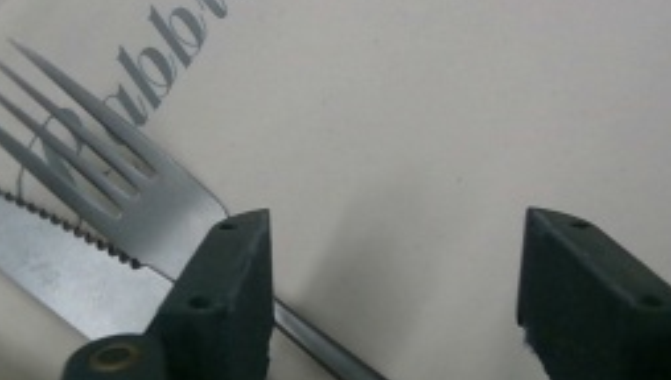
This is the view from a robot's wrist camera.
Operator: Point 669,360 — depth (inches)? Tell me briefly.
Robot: The camera is separated from point 669,360 by 2.7 in.
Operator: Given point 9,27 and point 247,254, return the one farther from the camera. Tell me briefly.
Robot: Of point 9,27 and point 247,254, the more remote from the camera is point 9,27.
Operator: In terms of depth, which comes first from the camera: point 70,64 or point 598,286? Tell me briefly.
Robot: Comparing point 70,64 and point 598,286, the smaller distance from the camera belongs to point 598,286.
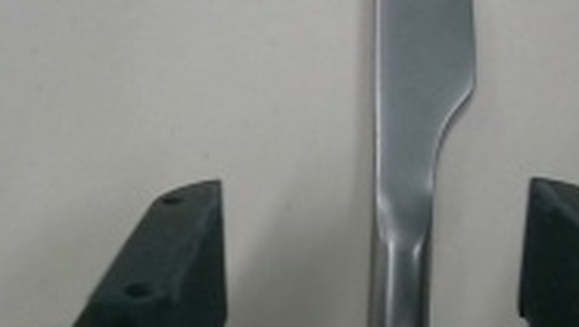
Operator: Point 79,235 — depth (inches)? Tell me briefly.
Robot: The camera is separated from point 79,235 by 5.2 in.
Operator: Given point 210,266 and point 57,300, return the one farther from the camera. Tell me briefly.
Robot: Of point 210,266 and point 57,300, the more remote from the camera is point 57,300.
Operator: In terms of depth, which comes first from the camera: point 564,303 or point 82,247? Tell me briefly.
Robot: Comparing point 564,303 and point 82,247, the smaller distance from the camera belongs to point 564,303.
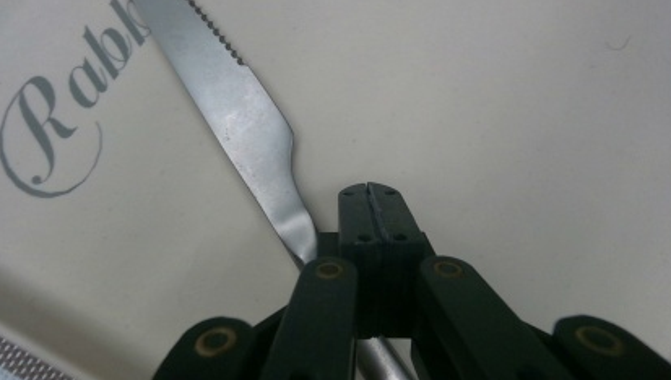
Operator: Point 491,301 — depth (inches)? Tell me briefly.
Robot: The camera is separated from point 491,301 by 2.4 in.
